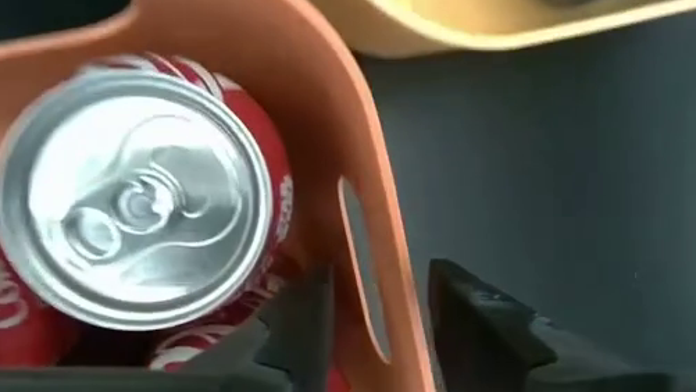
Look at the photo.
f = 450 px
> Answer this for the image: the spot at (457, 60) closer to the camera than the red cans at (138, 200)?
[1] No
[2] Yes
1
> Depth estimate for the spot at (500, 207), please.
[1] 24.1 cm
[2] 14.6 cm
1
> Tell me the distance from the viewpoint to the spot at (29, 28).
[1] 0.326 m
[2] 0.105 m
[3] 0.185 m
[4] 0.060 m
3
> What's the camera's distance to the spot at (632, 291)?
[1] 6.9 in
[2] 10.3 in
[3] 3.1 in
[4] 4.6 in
2
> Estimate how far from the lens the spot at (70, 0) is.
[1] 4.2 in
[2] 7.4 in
2
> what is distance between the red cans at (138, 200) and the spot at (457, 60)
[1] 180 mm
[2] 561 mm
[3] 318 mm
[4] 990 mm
1
